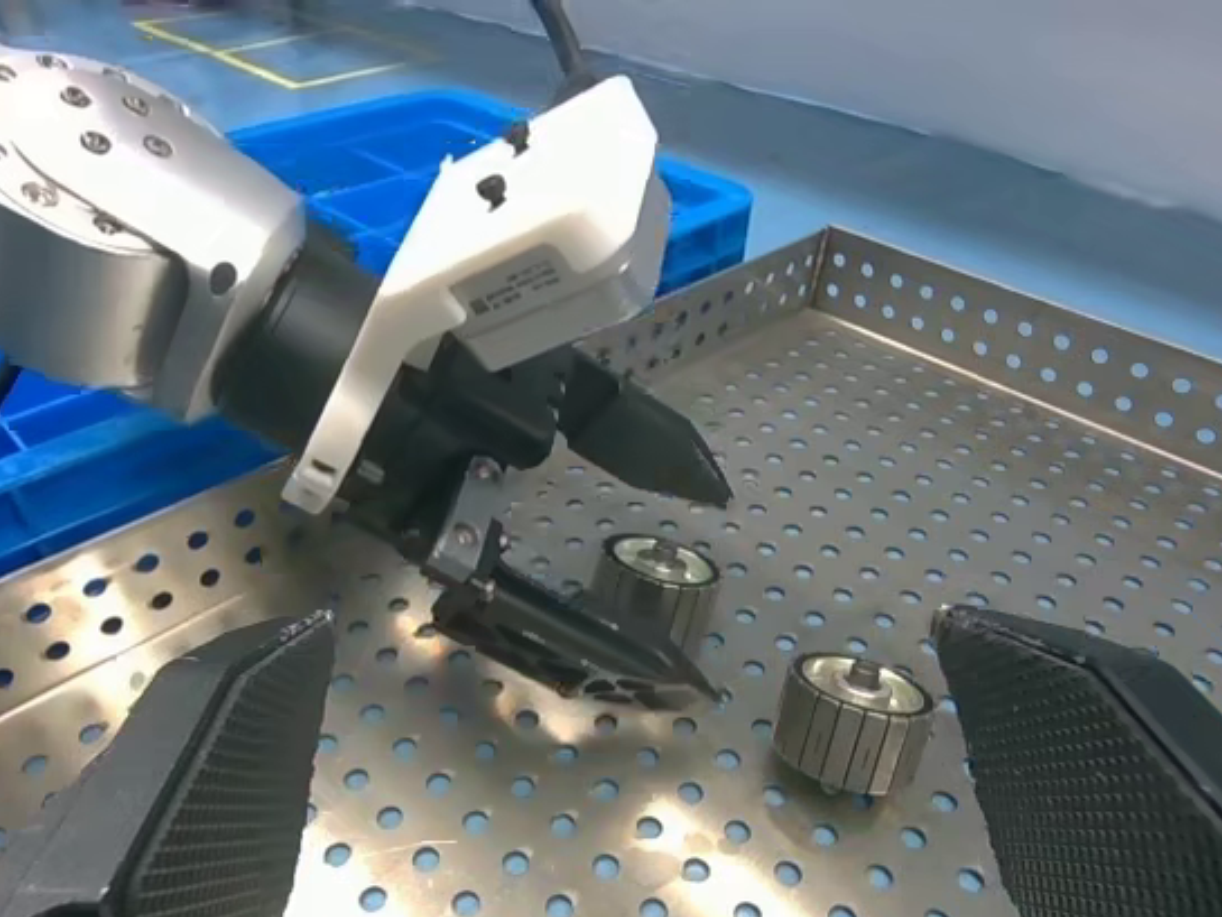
Q: From this photo, how wide is the metal roller at (853,723), in cm?
A: 3.5 centimeters.
